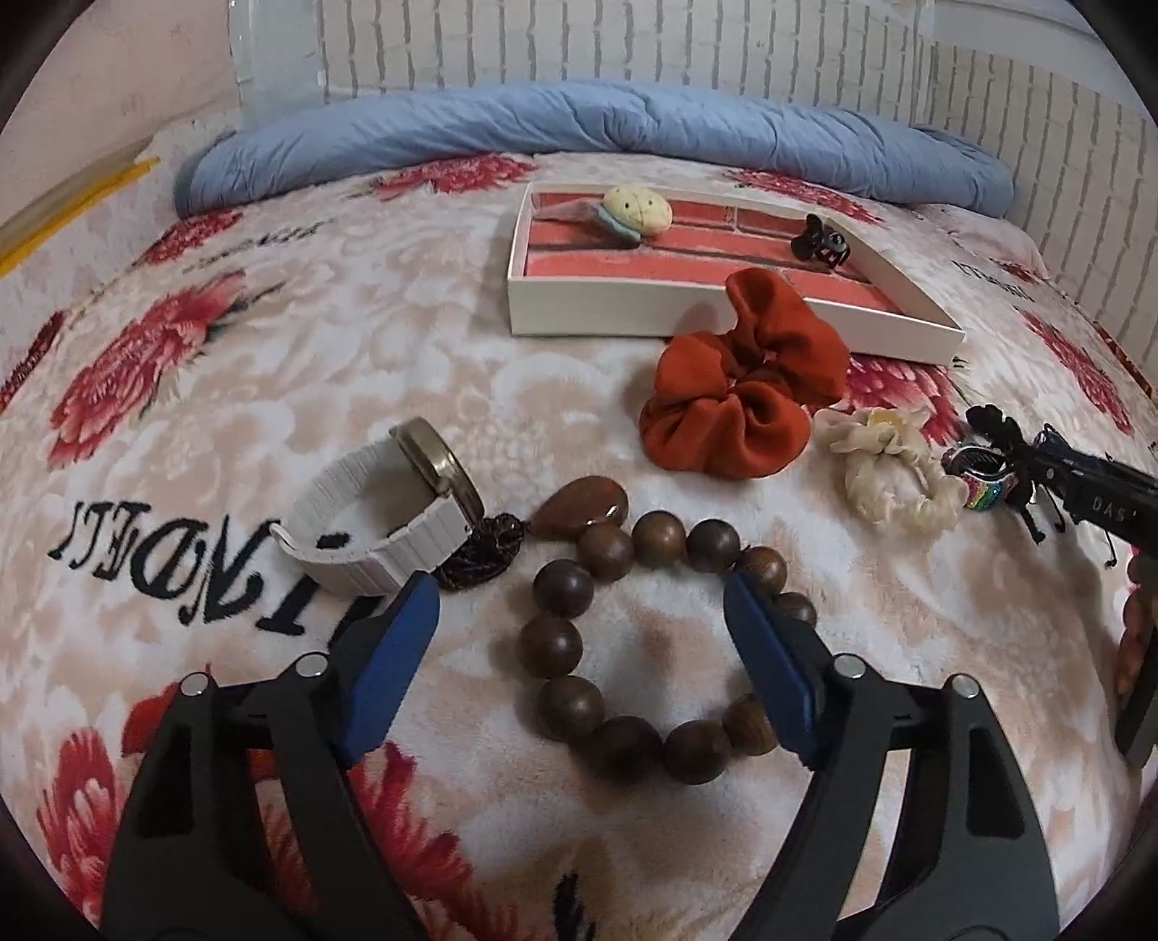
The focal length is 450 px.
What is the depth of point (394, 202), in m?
0.450
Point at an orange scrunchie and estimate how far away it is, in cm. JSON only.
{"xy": [725, 413], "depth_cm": 16.2}
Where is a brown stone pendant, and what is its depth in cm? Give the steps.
Location: (588, 501)
Edges: (529, 523), (625, 493)
Span in pixels = sqrt((625 - 529)**2 + (523 - 493)**2) = 101 px
Real span ~ 3.7 cm
Depth = focal length * real span / span in pixels = 450 * 3.7 / 101 = 16.5 cm
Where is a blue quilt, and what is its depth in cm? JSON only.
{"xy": [838, 148], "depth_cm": 62.2}
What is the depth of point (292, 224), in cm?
44.2
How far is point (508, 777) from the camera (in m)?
0.099
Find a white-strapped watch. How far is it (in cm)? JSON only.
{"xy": [404, 485], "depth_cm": 17.0}
